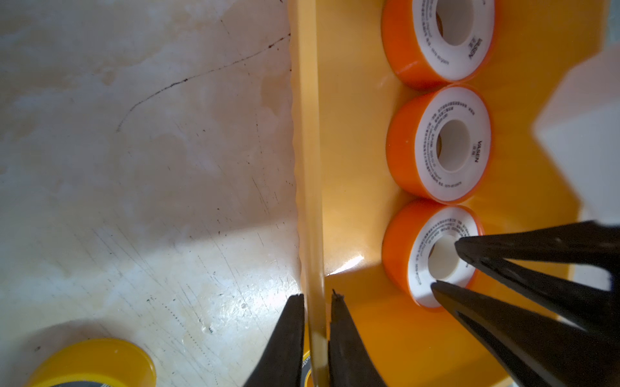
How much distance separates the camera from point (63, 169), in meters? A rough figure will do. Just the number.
0.10
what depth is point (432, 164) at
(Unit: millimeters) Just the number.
140
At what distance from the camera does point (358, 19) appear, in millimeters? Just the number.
133
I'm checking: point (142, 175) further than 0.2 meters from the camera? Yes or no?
no
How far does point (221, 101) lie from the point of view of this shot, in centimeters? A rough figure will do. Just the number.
11
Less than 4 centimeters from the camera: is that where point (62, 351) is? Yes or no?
no
